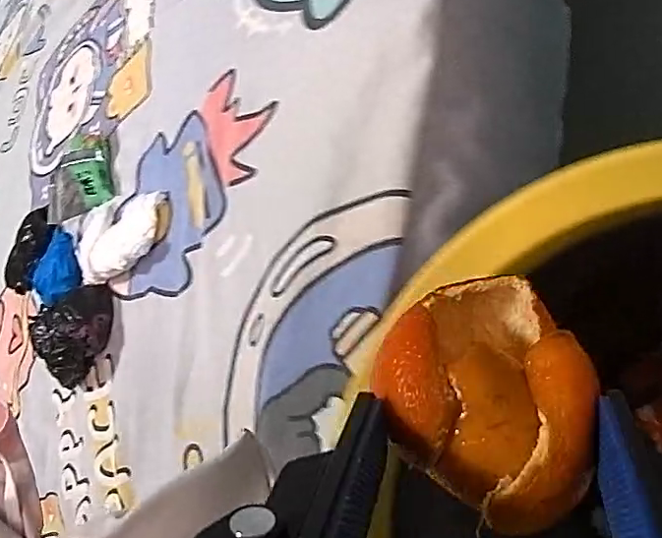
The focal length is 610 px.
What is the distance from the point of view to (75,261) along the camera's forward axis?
1.610 feet

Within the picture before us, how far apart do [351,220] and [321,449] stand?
12.5cm

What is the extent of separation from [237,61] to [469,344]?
362mm

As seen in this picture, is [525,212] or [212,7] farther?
[212,7]

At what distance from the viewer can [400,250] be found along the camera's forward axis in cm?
31.9

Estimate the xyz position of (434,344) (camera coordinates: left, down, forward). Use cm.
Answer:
(-2.1, 1.6, 12.5)

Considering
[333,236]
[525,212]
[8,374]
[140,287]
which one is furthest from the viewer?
[8,374]

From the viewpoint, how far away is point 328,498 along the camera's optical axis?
9.0 cm

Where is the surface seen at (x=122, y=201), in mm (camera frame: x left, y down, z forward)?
(182, -55, 499)

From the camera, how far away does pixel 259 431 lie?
337 mm

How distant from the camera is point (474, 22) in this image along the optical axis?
0.350m

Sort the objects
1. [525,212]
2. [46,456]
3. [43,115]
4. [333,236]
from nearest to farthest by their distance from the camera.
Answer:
[525,212] < [333,236] < [46,456] < [43,115]

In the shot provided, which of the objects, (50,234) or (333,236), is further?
(50,234)

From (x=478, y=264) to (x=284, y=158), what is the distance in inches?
7.77

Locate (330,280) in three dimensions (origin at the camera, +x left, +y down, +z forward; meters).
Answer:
(0.001, 0.006, 0.333)

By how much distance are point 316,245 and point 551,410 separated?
0.241 m

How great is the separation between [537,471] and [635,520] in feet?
0.101

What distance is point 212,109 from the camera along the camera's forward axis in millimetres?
435

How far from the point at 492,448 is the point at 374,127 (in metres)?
0.257

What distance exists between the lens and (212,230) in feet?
1.322

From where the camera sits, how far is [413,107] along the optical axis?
0.333 meters

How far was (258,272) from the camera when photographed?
1.196ft

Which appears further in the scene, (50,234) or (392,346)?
(50,234)
